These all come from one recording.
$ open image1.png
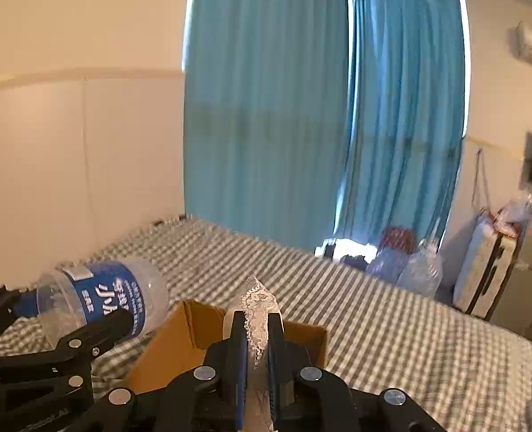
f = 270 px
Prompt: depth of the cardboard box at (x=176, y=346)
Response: About 35.1 centimetres.

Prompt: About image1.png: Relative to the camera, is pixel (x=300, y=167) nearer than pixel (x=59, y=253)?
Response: No.

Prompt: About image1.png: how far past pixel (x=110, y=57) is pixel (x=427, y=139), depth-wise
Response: About 127.1 centimetres.

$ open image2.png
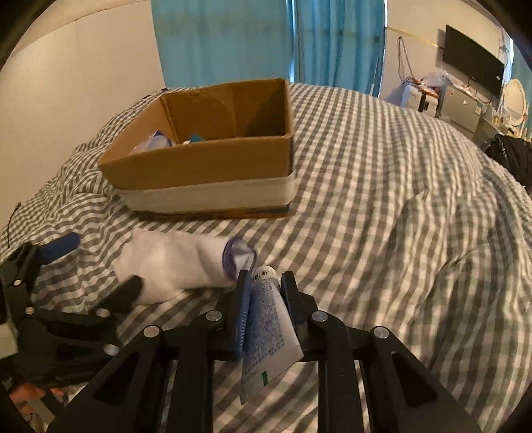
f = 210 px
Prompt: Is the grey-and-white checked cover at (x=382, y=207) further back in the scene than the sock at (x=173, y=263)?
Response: Yes.

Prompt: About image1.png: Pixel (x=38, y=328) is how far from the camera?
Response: About 37.6 centimetres.

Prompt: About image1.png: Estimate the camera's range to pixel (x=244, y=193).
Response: About 127.8 centimetres.

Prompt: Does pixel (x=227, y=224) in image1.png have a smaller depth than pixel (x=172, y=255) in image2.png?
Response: No.

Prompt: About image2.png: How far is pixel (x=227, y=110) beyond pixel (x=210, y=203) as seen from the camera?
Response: About 8.4 centimetres.

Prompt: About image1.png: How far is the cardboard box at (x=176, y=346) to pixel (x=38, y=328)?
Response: About 33.3 centimetres.

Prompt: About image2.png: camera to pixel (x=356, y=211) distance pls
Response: About 22.3 centimetres.

